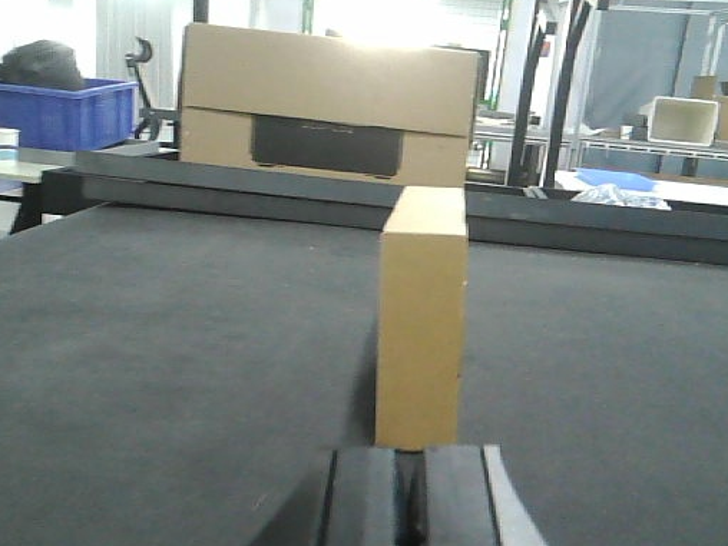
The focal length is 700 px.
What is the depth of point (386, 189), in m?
1.096
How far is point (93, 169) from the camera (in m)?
1.104
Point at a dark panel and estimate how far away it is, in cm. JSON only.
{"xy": [327, 146], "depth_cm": 111.7}
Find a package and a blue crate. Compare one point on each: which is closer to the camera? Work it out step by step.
Package: at (422, 324), depth: about 41.7 cm
Blue crate: at (53, 108), depth: about 176.5 cm
Depths: 41.7 < 176.5
Answer: package
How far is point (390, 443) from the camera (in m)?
0.443
